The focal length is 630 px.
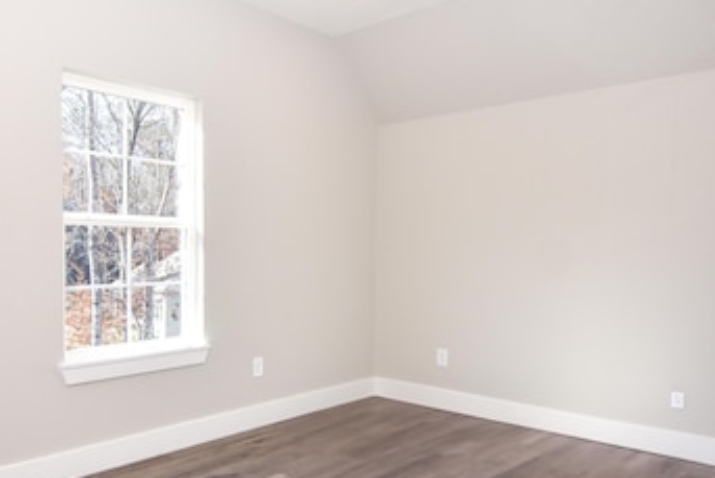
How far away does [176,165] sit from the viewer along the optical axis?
3.64 metres

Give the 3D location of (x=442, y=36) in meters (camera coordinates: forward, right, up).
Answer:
(4.18, 0.51, 1.27)

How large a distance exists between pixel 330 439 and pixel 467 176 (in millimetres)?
2081

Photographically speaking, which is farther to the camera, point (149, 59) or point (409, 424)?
point (409, 424)

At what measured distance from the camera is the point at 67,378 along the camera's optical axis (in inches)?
114

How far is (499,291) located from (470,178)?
2.68 ft

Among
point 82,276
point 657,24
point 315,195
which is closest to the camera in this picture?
point 82,276

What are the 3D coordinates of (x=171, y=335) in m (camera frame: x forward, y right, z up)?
(3.62, -1.12, -0.57)

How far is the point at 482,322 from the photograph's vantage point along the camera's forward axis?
458cm

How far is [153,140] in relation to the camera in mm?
3519

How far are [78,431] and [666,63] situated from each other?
377 cm

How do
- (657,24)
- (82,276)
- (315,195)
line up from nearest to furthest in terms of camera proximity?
1. (82,276)
2. (657,24)
3. (315,195)

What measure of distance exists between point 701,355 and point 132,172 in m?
3.34

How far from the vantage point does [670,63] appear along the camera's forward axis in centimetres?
388

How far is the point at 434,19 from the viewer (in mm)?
4102

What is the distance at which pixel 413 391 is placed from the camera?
4.85m

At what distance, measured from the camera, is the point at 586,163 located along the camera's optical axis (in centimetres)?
421

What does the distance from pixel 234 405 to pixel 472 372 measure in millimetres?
1746

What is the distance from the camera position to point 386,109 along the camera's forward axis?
16.1 ft

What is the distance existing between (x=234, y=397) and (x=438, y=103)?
2.50 m

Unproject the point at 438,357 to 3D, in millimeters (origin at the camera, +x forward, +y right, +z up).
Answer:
(4765, 573, -886)

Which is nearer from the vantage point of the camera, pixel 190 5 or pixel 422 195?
pixel 190 5

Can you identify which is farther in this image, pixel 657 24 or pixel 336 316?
pixel 336 316
